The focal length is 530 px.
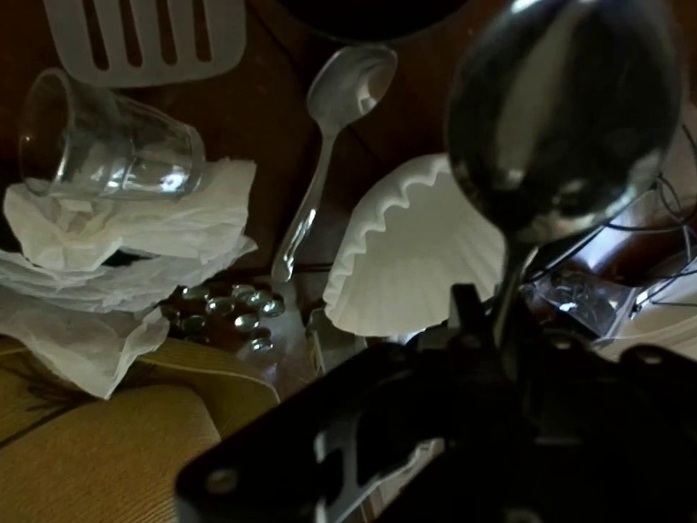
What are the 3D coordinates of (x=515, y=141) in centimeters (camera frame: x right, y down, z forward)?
(4.1, -3.0, 12.9)

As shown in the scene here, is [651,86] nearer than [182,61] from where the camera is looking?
Yes

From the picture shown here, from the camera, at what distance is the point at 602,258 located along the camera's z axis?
54.1 centimetres

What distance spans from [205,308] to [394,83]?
226mm

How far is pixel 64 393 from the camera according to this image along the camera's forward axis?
388 millimetres

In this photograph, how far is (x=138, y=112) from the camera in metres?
0.242

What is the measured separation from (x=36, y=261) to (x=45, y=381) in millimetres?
151

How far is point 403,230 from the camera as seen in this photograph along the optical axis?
379 millimetres

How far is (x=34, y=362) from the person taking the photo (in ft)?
1.202

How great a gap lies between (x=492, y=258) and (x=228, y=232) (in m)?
0.185

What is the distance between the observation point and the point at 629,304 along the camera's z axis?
0.549 m

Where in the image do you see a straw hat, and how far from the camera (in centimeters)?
(91, 436), 38.4 centimeters

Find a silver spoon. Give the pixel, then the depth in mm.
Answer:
(564, 124), 124 mm

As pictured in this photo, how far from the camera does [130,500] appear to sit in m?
0.376

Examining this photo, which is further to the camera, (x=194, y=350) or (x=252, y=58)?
(x=194, y=350)

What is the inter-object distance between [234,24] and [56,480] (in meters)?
0.319

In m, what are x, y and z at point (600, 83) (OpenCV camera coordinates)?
(0.058, -0.041, 0.120)

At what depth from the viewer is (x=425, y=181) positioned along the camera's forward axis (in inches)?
11.42

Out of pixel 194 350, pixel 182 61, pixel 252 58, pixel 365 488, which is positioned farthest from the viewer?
pixel 194 350
